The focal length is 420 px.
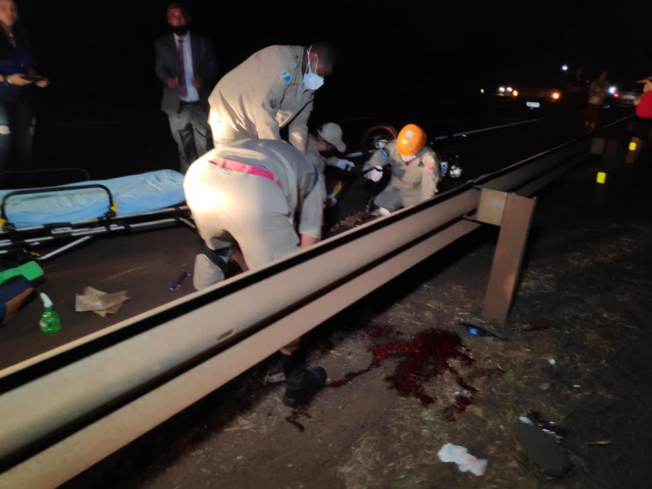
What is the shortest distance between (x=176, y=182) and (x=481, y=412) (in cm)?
416

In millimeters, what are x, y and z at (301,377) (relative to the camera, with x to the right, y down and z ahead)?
(-155, 837, 2645)

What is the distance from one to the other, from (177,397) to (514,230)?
273cm

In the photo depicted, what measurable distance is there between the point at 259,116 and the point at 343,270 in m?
2.56

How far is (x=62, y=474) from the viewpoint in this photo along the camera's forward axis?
3.40ft

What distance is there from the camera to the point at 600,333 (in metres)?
3.53

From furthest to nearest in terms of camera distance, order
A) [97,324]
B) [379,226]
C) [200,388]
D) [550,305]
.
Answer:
[550,305] → [97,324] → [379,226] → [200,388]

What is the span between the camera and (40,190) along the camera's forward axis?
4.00 metres

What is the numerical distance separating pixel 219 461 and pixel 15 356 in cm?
173

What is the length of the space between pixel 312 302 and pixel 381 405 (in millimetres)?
1266

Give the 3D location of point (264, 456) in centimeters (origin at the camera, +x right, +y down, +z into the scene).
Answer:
(-34, 118, 232)

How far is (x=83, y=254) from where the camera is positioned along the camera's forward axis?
14.5 ft

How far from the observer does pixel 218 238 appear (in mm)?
2908

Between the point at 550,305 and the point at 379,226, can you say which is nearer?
the point at 379,226

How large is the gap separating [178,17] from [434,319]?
4917 millimetres

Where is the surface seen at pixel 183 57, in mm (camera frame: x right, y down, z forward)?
(-1920, -2522, 5660)

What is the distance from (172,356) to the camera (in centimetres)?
120

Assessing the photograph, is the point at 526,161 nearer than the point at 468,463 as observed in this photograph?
No

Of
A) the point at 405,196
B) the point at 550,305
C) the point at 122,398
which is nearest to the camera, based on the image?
the point at 122,398

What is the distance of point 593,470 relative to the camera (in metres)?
2.31

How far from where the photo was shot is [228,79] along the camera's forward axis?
13.3 feet

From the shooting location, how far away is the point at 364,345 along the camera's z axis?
326 cm

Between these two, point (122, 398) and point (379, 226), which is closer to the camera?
point (122, 398)
